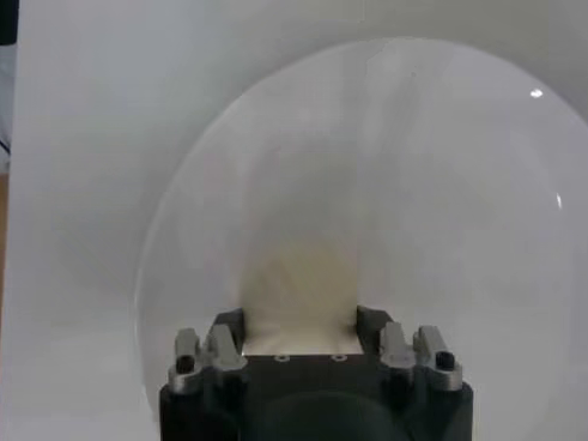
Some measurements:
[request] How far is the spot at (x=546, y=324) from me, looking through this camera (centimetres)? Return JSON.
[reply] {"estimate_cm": 26.4}
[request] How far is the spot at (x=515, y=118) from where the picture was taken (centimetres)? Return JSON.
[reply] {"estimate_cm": 24.3}
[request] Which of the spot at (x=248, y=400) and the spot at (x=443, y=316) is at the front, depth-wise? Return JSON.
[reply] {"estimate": "spot at (x=248, y=400)"}
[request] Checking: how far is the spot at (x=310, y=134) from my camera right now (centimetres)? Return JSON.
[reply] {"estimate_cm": 22.7}
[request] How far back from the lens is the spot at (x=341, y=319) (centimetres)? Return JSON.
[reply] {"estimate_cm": 22.6}
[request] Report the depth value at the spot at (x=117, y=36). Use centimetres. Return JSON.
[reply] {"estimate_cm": 22.4}
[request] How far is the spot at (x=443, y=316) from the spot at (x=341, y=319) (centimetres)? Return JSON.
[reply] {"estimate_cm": 7.5}
